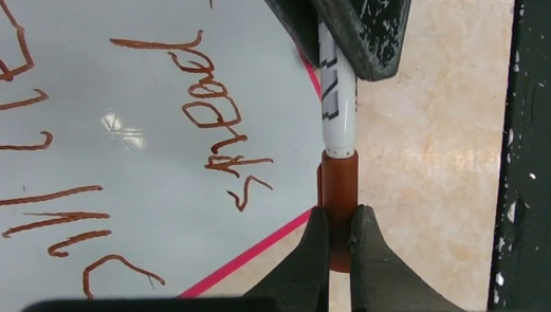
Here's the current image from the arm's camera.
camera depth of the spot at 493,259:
380 mm.
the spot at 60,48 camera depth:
249 mm.
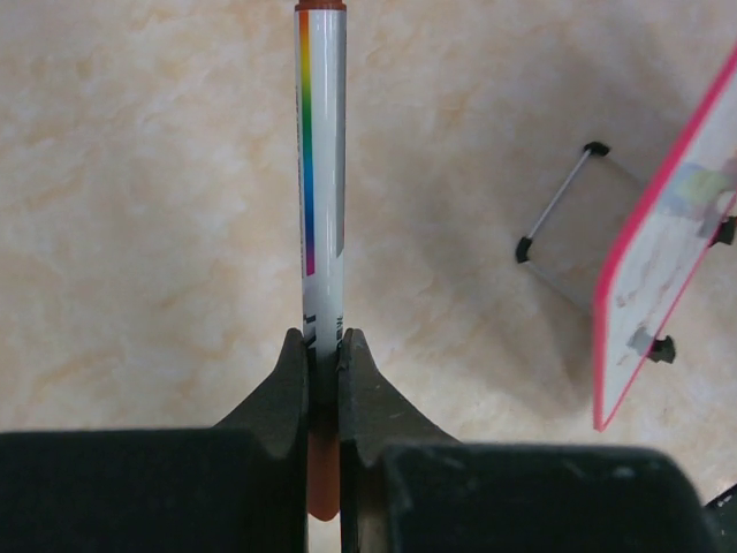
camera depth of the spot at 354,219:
456 mm.
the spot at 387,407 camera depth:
88 mm.
